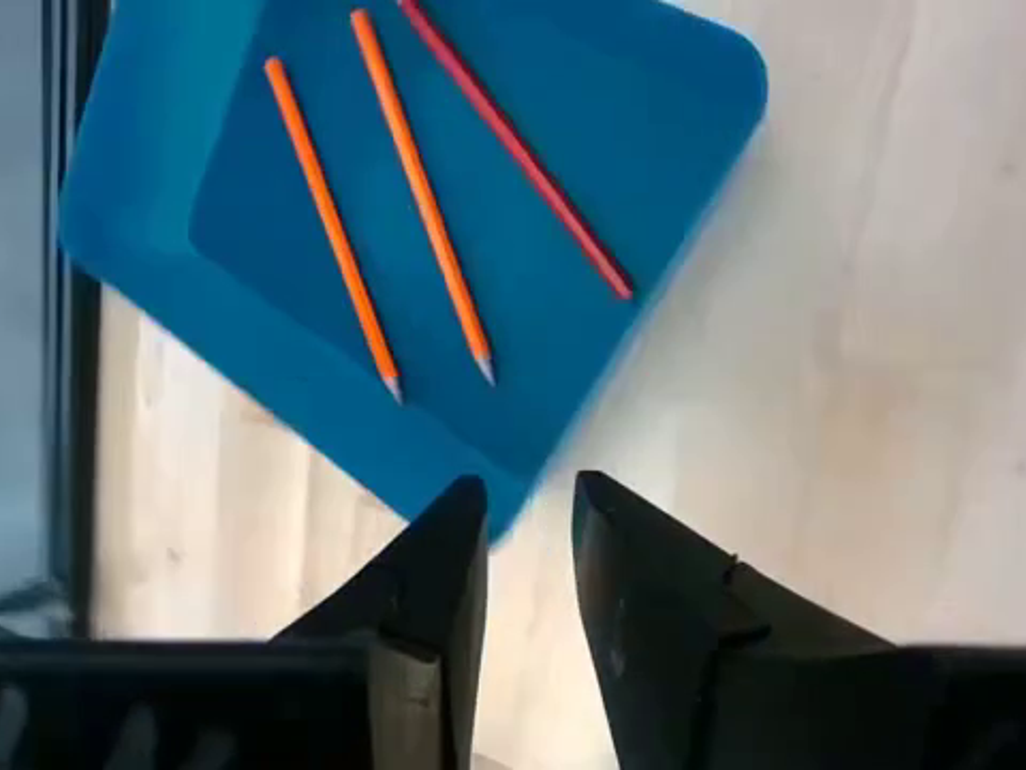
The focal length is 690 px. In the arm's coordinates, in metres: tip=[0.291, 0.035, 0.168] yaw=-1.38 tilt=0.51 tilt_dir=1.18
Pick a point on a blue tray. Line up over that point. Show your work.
Blue tray: at (627, 84)
Spot straight below the gripper: (673, 408)
Offset right in the picture ≈ -0.018 m
Offset up in the picture ≈ 0.125 m
Picture right, in the arm's axes = (cos(yaw), sin(yaw)) = (cos(-1.38), sin(-1.38)) = (0.190, -0.982)
Picture up, in the arm's axes = (-sin(yaw), cos(yaw)) = (0.982, 0.190)
Move = offset right · picture right + offset up · picture up = -0.018 · (0.190, -0.982) + 0.125 · (0.982, 0.190) = (0.119, 0.041) m
New position = tip + move = (0.291, 0.035) + (0.119, 0.041) = (0.410, 0.076) m
Length of the move = √(0.119² + 0.041²) = 0.126 m
Lined up before the move (within 0.02 m)? 0.126 ≥ 0.02, so no
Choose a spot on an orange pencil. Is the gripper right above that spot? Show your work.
Orange pencil: at (276, 73)
Spot straight below the gripper: (673, 408)
Offset right in the picture ≈ -0.183 m
Offset up in the picture ≈ 0.154 m
Picture right, in the arm's axes = (cos(yaw), sin(yaw)) = (cos(-1.38), sin(-1.38)) = (0.190, -0.982)
Picture up, in the arm's axes = (-sin(yaw), cos(yaw)) = (0.982, 0.190)
Move = offset right · picture right + offset up · picture up = -0.183 · (0.190, -0.982) + 0.154 · (0.982, 0.190) = (0.116, 0.209) m
New position = tip + move = (0.291, 0.035) + (0.116, 0.209) = (0.407, 0.244) m
Length of the move = √(0.116² + 0.209²) = 0.239 m
Lined up (within 0.02 m)? 0.239 ≥ 0.02, so no
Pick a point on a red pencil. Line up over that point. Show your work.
Red pencil: at (432, 39)
Spot straight below the gripper: (673, 408)
Offset right in the picture ≈ -0.100 m
Offset up in the picture ≈ 0.155 m
Picture right, in the arm's axes = (cos(yaw), sin(yaw)) = (cos(-1.38), sin(-1.38)) = (0.190, -0.982)
Picture up, in the arm's axes = (-sin(yaw), cos(yaw)) = (0.982, 0.190)
Move = offset right · picture right + offset up · picture up = -0.100 · (0.190, -0.982) + 0.155 · (0.982, 0.190) = (0.133, 0.128) m
New position = tip + move = (0.291, 0.035) + (0.133, 0.128) = (0.424, 0.163) m
Length of the move = √(0.133² + 0.128²) = 0.185 m
Lined up before the move (within 0.02 m)? 0.185 ≥ 0.02, so no
